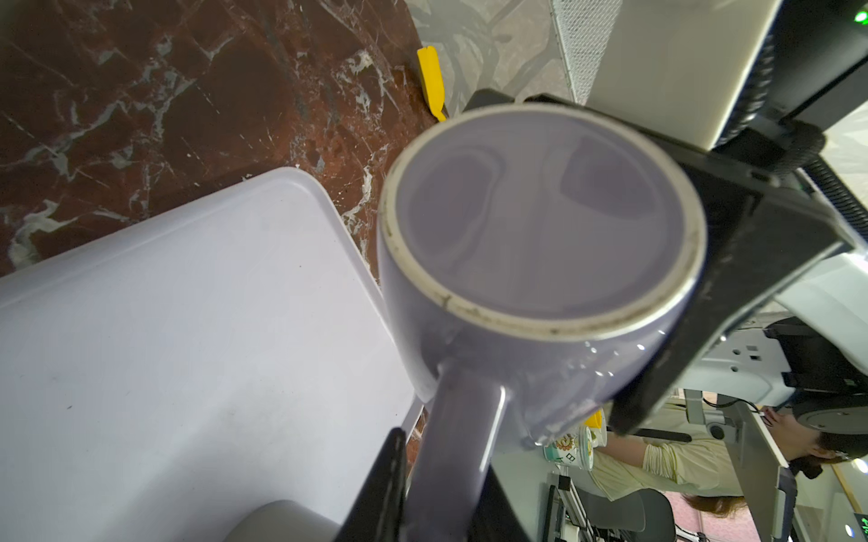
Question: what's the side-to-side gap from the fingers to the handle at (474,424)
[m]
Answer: Right 0.011 meters.

